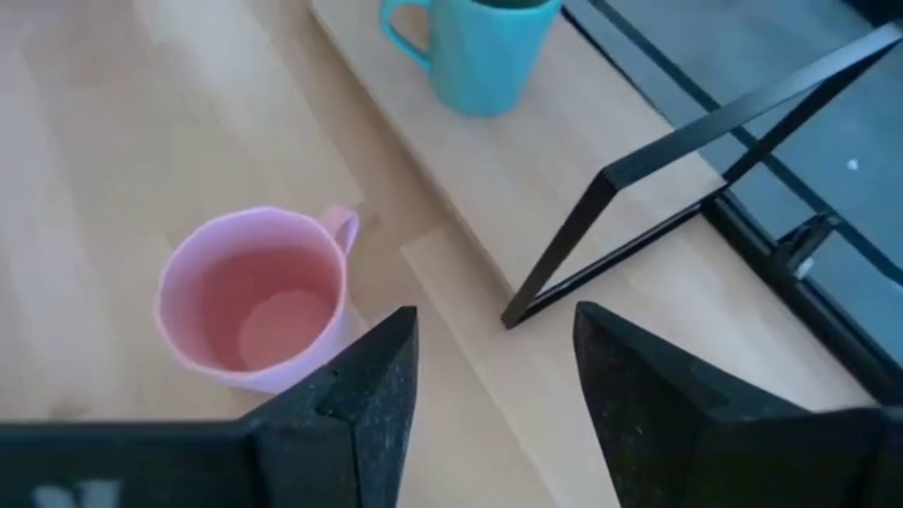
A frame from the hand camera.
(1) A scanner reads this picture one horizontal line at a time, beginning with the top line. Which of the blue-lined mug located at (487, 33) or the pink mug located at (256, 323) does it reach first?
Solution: the blue-lined mug
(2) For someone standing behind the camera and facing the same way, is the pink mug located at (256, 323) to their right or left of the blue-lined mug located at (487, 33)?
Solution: left
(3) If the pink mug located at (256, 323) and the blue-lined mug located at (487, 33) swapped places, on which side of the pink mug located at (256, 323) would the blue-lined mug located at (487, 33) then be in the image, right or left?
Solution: left
